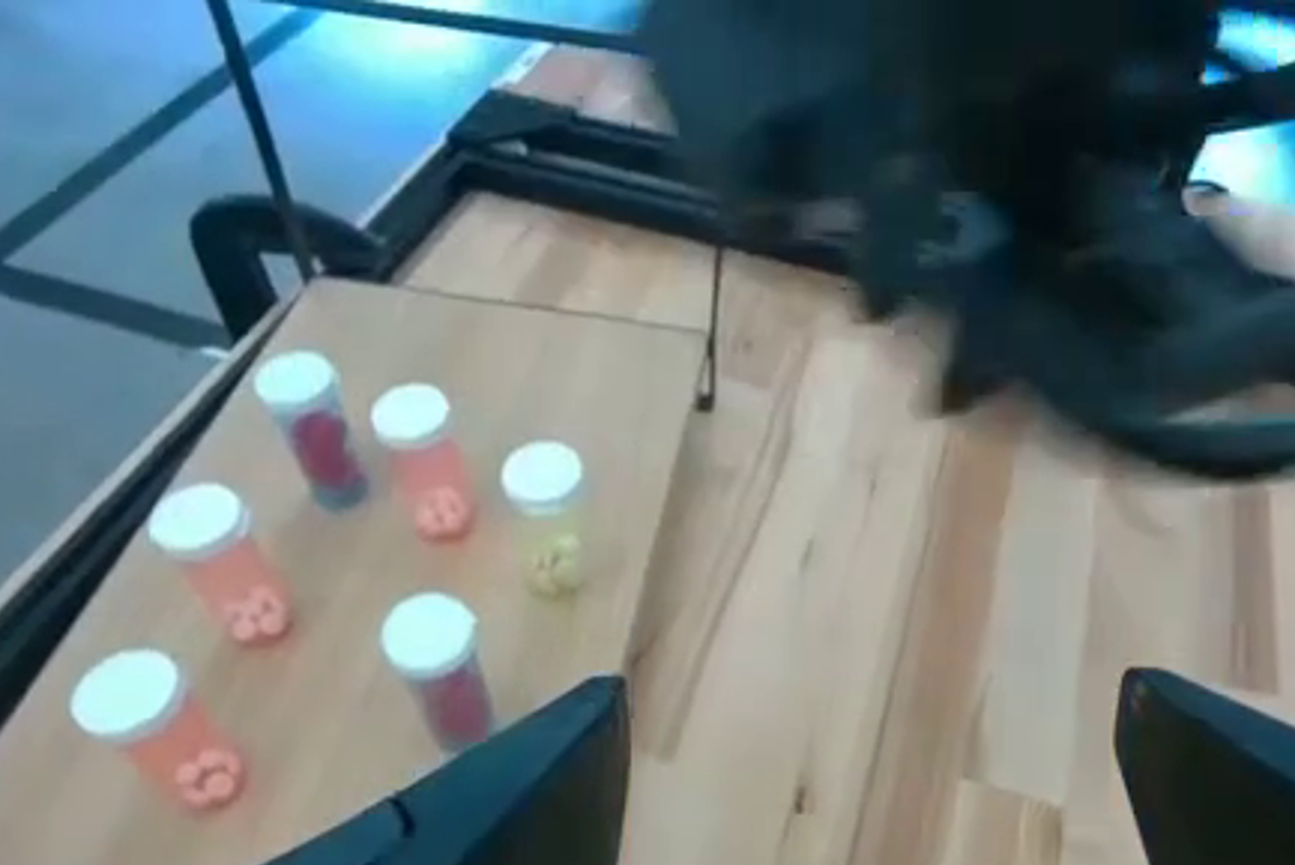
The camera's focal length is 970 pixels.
Considering the location of the pink bottle at pixel <198, 522>, what displacement along the camera's left/right, up/down and forward/back would the pale yellow bottle at pixel <545, 465> need to reach it? I need it in mm.
left by 105 mm; down by 20 mm; back by 24 mm
Keeping the pale yellow bottle at pixel <545, 465> where it is, which way must the white cap at pixel <127, 698> be moved to reach it, right or left?
right
The gripper's maximum opening is 50 mm. Is the pink bottle at pixel <198, 522> too wide to go between the fingers?
nope
Looking at the picture, is the pink bottle at pixel <198, 522> down or up from the white cap at pixel <127, 698>? Just say which.
up
